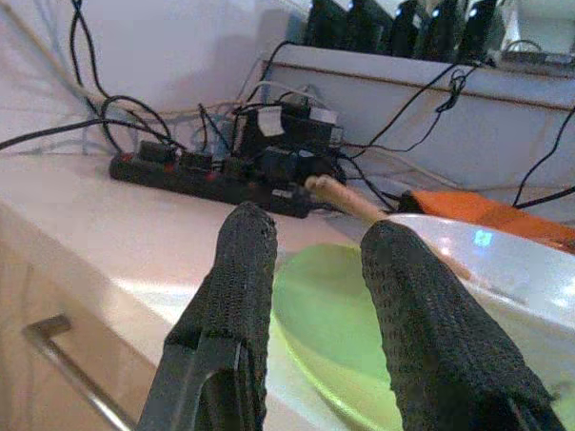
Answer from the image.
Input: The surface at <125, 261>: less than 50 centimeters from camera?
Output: yes
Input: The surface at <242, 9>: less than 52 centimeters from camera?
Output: no
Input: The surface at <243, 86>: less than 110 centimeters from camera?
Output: yes
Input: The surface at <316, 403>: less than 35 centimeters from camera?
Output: yes
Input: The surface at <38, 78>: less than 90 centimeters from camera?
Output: yes
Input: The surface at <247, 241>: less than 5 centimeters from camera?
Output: no
